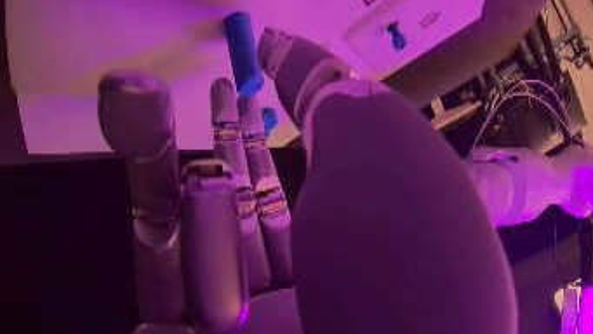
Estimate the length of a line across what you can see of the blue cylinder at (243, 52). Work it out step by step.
Real size ≈ 4.2 cm
Opposite edges: (235, 12), (252, 94)
Size in pixels = √((252 - 235)² + (94 - 12)²) = 84 px
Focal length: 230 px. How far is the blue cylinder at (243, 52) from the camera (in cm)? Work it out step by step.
Depth = focal length · real size / size in pixels = 230 · 4.2 / 84 = 11.5 cm
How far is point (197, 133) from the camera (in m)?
0.245
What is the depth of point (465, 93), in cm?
134.9
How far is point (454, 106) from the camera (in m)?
1.402
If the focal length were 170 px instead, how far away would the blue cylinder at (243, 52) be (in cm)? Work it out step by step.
Depth = focal length · real size / size in pixels = 170 · 4.2 / 84 = 8.5 cm
